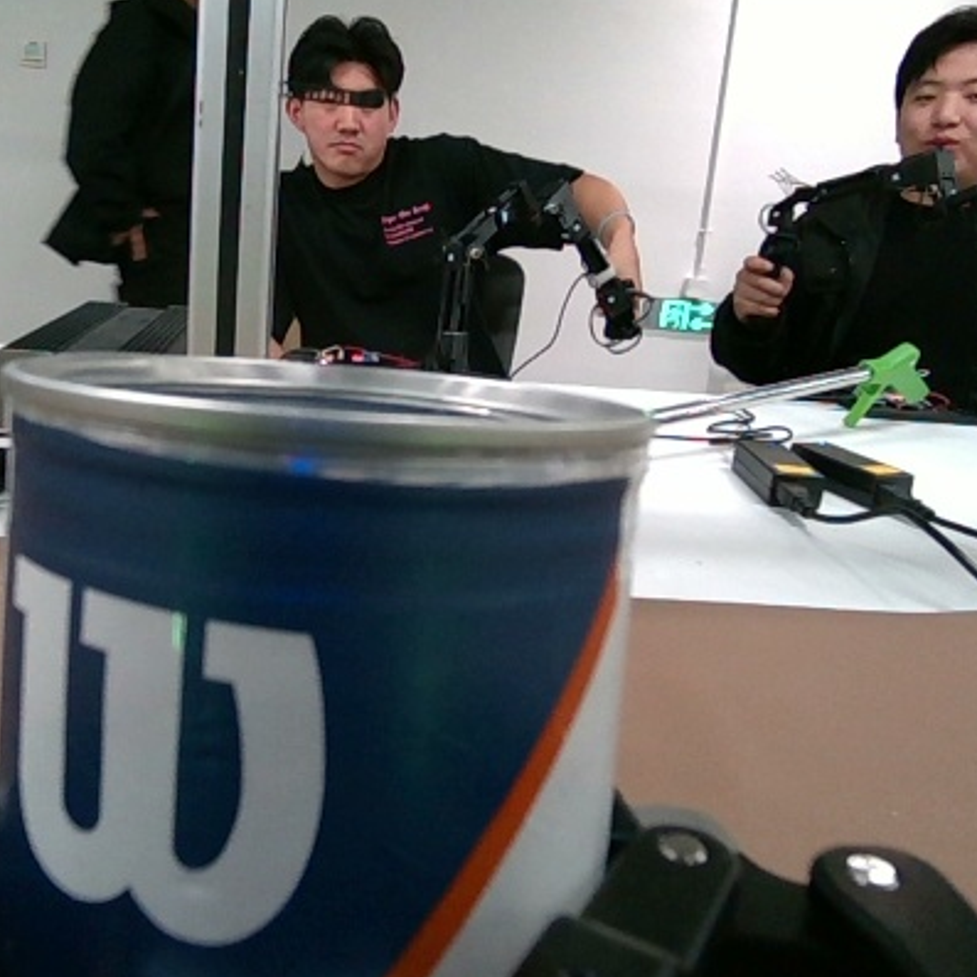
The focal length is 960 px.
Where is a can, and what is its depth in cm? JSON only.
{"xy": [318, 601], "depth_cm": 8.8}
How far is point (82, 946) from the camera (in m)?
0.096
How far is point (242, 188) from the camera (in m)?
0.467
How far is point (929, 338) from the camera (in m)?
1.301
